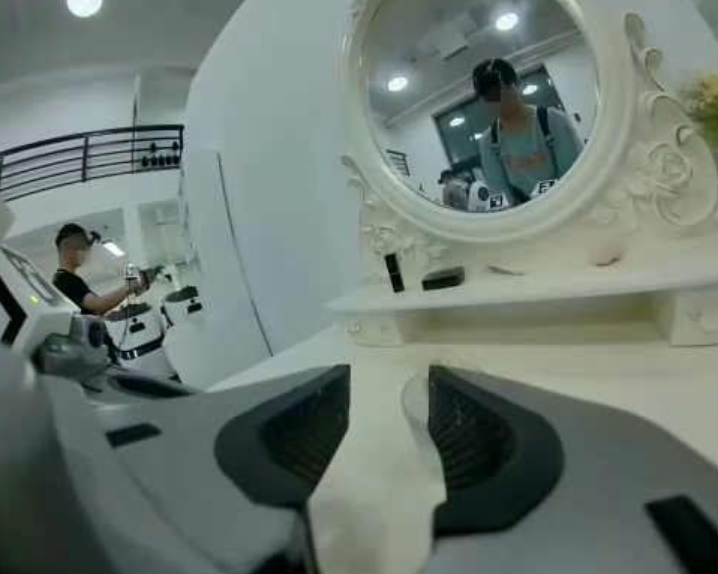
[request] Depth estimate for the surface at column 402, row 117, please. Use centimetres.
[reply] ~38.5 cm
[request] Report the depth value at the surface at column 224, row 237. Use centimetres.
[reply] ~132.0 cm
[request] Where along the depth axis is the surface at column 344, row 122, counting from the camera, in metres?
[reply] ~0.457 m
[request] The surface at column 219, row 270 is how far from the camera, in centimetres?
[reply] ~130.8 cm
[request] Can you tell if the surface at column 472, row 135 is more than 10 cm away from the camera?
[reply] Yes
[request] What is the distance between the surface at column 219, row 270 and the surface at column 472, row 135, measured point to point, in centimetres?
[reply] ~146.7 cm
